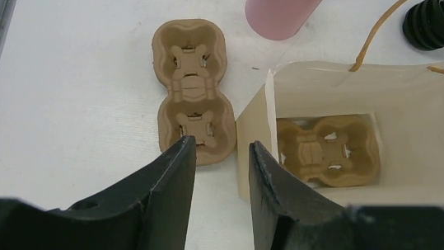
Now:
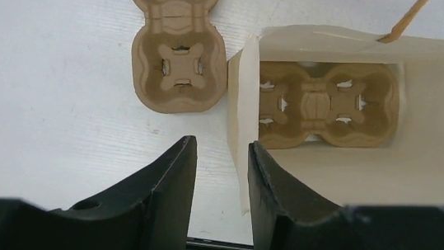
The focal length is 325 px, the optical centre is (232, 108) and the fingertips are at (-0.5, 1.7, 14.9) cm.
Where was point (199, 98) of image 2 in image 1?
[214, 153]
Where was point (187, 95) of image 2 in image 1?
[203, 150]
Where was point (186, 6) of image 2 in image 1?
[200, 79]
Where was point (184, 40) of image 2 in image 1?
[198, 106]
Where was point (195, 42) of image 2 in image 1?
[207, 109]
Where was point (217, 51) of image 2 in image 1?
[227, 113]
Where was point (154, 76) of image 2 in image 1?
[175, 136]
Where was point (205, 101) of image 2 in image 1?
[219, 154]
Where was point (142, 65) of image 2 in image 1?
[166, 127]
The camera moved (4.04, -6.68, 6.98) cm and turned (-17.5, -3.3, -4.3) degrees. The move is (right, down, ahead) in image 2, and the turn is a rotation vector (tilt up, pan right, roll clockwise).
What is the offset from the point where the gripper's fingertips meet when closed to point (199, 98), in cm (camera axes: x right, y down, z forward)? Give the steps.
Match in image 1: (214, 153)
Lens distortion: small
With the camera's turn undone = (214, 153) rotated by (17.5, 3.3, 4.3) degrees = (233, 52)
Parallax in y = 52 - 98 = -46 px
Pixels from centre = 52 - 108 = -56 px
Depth = (focal length * move down - pixels from centre * move ahead) / parallax = (325 * (-6.68) - (-56) * 6.98) / (-46) = (-2171 - (-390.88)) / (-46) = -1780.12 / (-46) = 38.7 cm
Right of the camera = (x - centre x) * depth / focal length = (199 - 232) * 38.7 / 325 = -3.9 cm
Down from the camera = (y - centre y) * depth / focal length = (98 - 108) * 38.7 / 325 = -1.2 cm
From the fingertips = (right, down, depth) - fingertips = (-3.9, -1.2, 38.7) - (-0.5, 1.7, 14.9) = (-3.4, -2.9, 23.8) cm
Is that point where the fingertips would close? no
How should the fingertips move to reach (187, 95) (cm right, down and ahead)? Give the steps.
Match in image 1: (203, 150)
Lens distortion: small
With the camera's turn undone = (203, 150) rotated by (17.5, 3.3, 4.3) degrees = (222, 48)
Parallax in y = 48 - 95 = -47 px
Pixels from centre = 48 - 108 = -60 px
Depth = (focal length * move down - pixels from centre * move ahead) / parallax = (325 * (-6.68) - (-60) * 6.98) / (-47) = (-2171 - (-418.8)) / (-47) = -1752.2 / (-47) = 37.3 cm
Right of the camera = (x - centre x) * depth / focal length = (187 - 232) * 37.3 / 325 = -5.2 cm
Down from the camera = (y - centre y) * depth / focal length = (95 - 108) * 37.3 / 325 = -1.5 cm
From the fingertips = (right, down, depth) - fingertips = (-5.2, -1.5, 37.3) - (-0.5, 1.7, 14.9) = (-4.7, -3.2, 22.4) cm
Is that point where the fingertips would close? no
